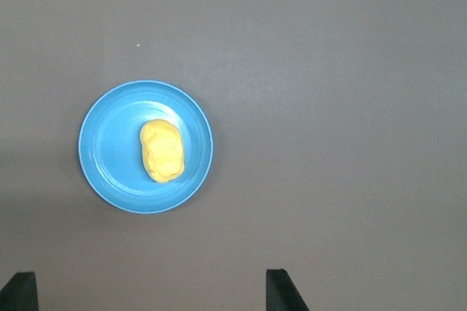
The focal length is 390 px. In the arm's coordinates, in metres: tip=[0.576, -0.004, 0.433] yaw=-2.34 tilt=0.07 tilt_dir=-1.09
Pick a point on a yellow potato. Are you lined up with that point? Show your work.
Yellow potato: at (162, 148)
Going straight down, the gripper lands at: (161, 163)
Error right in the image ≈ 0.002 m
Error up in the image ≈ 0.023 m
Image right, in the arm's axes = (cos(yaw), sin(yaw)) = (cos(-2.34), sin(-2.34)) = (-0.696, -0.718)
Image up, in the arm's axes = (-sin(yaw), cos(yaw)) = (0.718, -0.696)
Move = error right * image right + error up * image up = 0.002 * (-0.696, -0.718) + 0.023 * (0.718, -0.696) = (0.015, -0.017) m
Goal = tip + move = (0.576, -0.004) + (0.015, -0.017) = (0.591, -0.021) m
Distance to move = sqrt(0.015^2 + (-0.017)^2) = 0.023 m
Lined up (within 0.02 m)? 0.023 >= 0.02, so no
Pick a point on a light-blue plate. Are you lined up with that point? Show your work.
Light-blue plate: at (116, 173)
Going straight down, the gripper lands at: (161, 163)
Error right in the image ≈ -0.070 m
Error up in the image ≈ -0.019 m
Image right, in the arm's axes = (cos(yaw), sin(yaw)) = (cos(-2.34), sin(-2.34)) = (-0.696, -0.718)
Image up, in the arm's axes = (-sin(yaw), cos(yaw)) = (0.718, -0.696)
Move = error right * image right + error up * image up = -0.070 * (-0.696, -0.718) + (-0.019) * (0.718, -0.696) = (0.035, 0.063) m
Goal = tip + move = (0.576, -0.004) + (0.035, 0.063) = (0.611, 0.059) m
Distance to move = sqrt(0.035^2 + 0.063^2) = 0.072 m
Lined up (within 0.02 m)? 0.072 >= 0.02, so no
